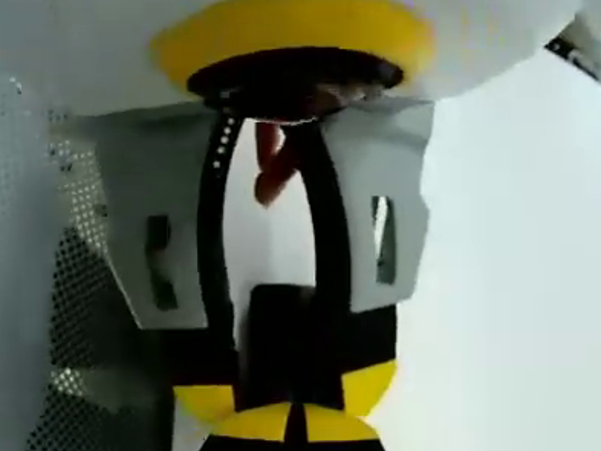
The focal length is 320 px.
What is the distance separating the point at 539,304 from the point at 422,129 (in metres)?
0.175

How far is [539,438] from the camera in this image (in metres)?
0.120

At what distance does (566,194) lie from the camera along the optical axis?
0.231 meters

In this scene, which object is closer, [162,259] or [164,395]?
[162,259]

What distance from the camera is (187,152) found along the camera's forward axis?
67mm

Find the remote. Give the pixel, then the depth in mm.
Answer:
(286,335), 132 mm

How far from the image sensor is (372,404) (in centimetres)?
10.0

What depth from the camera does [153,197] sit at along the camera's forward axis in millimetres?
69

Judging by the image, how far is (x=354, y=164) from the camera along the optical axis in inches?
2.92

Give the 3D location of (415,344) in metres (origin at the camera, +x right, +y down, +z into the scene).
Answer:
(0.059, 0.060, 0.150)

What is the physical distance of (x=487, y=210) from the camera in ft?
0.670

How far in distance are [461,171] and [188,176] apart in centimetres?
21.3

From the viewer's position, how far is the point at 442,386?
13.8 centimetres

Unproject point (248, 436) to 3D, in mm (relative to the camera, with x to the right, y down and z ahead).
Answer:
(-14, 58, 75)

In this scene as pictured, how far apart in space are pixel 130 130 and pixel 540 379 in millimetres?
229

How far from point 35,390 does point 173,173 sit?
0.137 metres

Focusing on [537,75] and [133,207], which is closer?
[133,207]

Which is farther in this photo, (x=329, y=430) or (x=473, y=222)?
(x=473, y=222)
